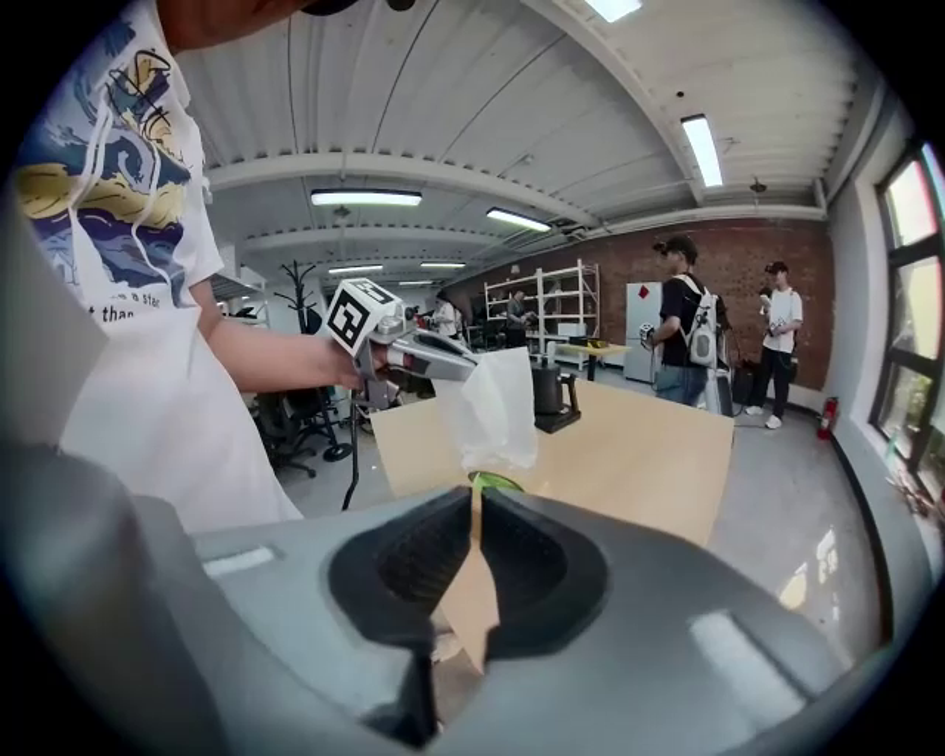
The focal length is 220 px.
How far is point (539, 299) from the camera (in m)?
4.36
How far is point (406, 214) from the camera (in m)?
3.01
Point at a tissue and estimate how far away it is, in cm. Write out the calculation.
Pixel: (495, 403)
Edge pixels: (443, 415), (533, 407)
Span in the image = √((533 - 443)² + (415 - 407)²) = 90 px
Real span ≈ 11.0 cm
Distance = focal length × real span / span in the image = 220 × 11.0 / 90 = 26.9 cm
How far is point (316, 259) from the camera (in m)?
3.85
